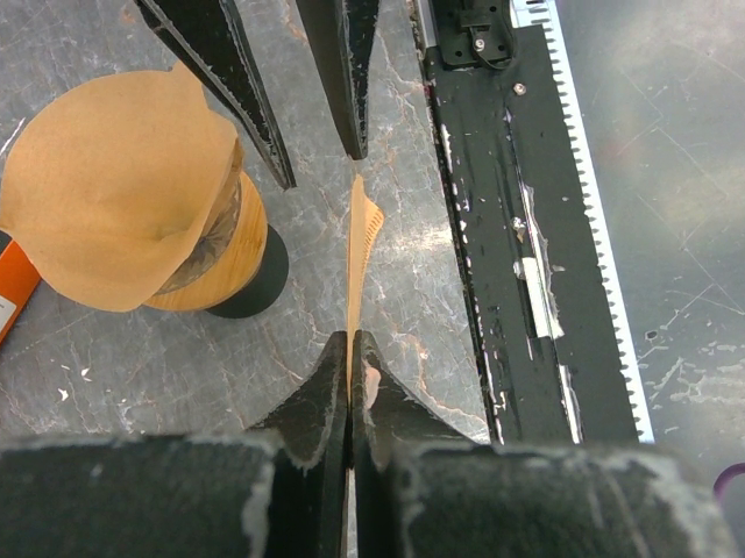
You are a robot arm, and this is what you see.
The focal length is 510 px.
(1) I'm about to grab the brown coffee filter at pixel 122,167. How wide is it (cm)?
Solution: 10.3
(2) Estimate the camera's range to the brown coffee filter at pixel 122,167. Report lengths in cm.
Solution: 25.9
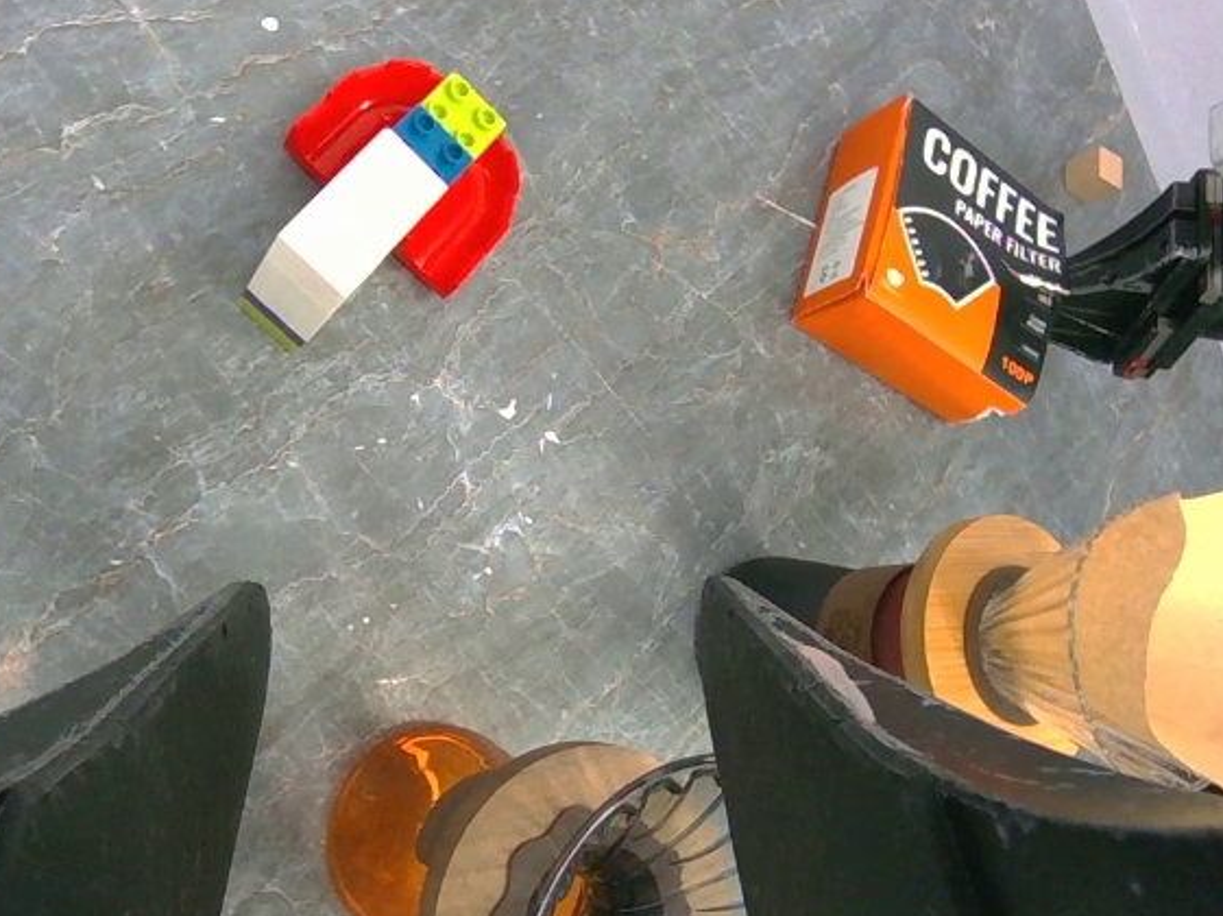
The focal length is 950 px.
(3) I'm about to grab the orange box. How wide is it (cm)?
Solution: 14.7
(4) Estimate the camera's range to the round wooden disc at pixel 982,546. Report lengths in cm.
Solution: 35.6
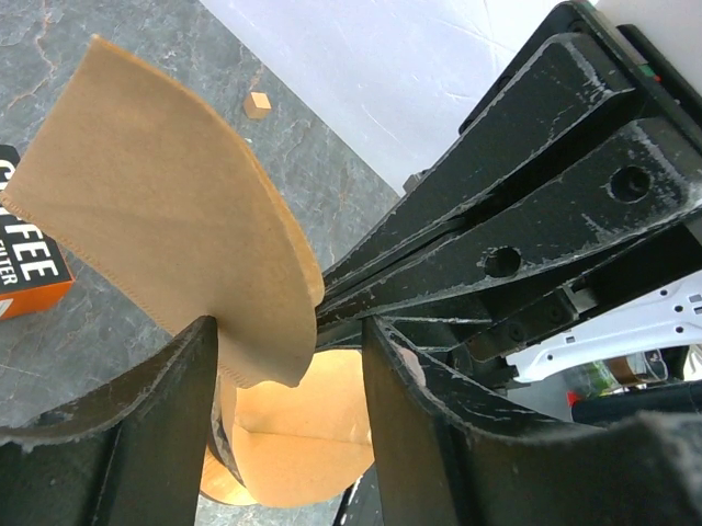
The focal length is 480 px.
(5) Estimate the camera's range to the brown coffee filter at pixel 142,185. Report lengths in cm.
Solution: 12.2
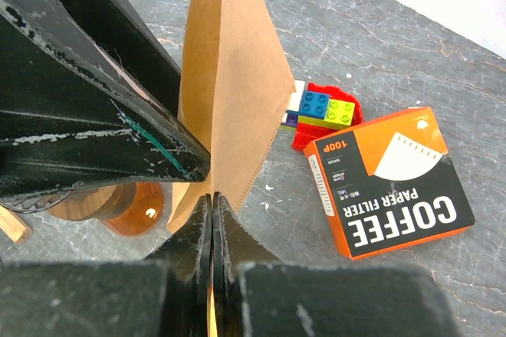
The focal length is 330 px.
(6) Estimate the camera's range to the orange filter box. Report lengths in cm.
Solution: 34.7
